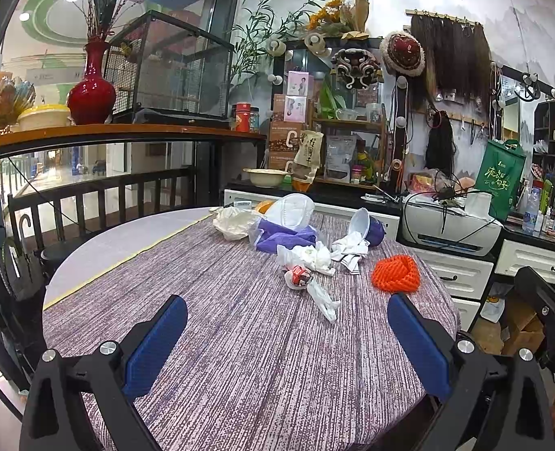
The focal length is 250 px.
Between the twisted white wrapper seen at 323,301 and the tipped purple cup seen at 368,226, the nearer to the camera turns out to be the twisted white wrapper.
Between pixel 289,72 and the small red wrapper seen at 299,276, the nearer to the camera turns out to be the small red wrapper seen at 299,276.
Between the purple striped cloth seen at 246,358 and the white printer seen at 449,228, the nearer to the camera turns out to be the purple striped cloth.
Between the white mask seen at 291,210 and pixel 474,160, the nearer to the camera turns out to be the white mask seen at 291,210.
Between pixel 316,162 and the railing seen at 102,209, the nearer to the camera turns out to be pixel 316,162.
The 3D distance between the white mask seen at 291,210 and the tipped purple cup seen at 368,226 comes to 17.6 cm.
